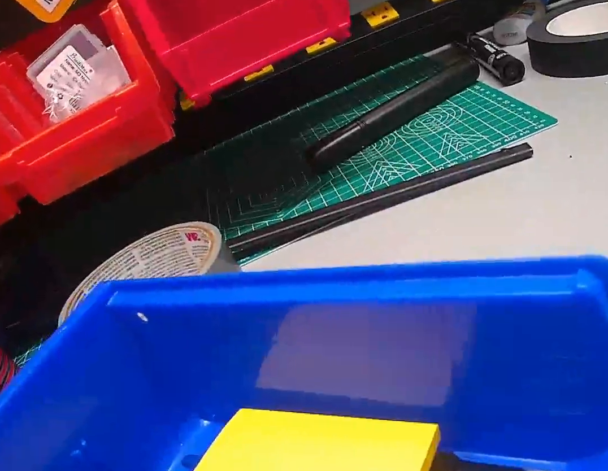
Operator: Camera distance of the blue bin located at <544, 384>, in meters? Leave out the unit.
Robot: 0.132
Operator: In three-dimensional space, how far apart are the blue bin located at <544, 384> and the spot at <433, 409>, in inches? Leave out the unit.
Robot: 1.4
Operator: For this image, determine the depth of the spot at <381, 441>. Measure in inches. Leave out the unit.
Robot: 6.2
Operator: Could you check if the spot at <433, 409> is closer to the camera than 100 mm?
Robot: Nope.
